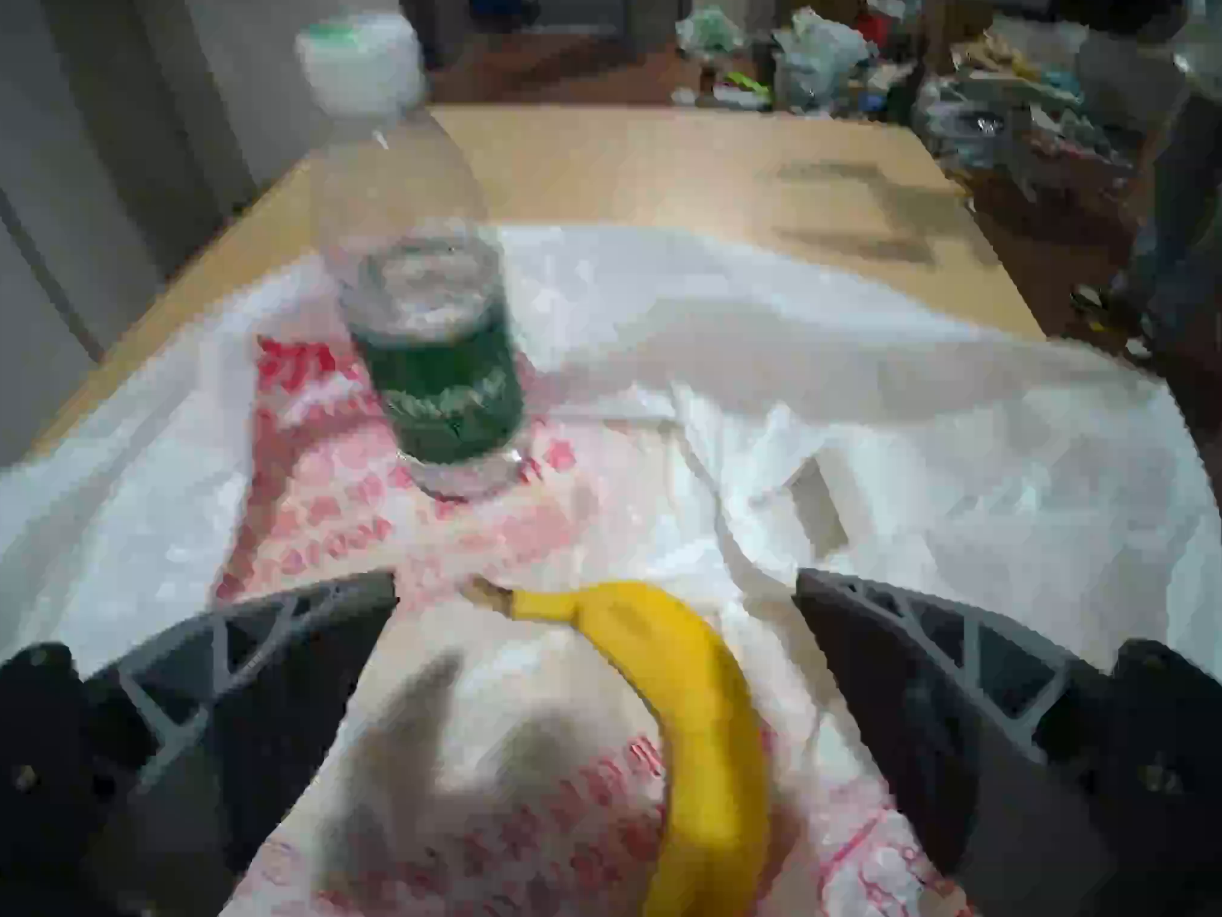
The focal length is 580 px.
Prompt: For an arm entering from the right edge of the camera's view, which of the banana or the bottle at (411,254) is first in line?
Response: the banana

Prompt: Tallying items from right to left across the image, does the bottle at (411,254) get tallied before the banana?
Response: no

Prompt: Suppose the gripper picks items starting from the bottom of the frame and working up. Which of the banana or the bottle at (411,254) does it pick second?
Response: the bottle

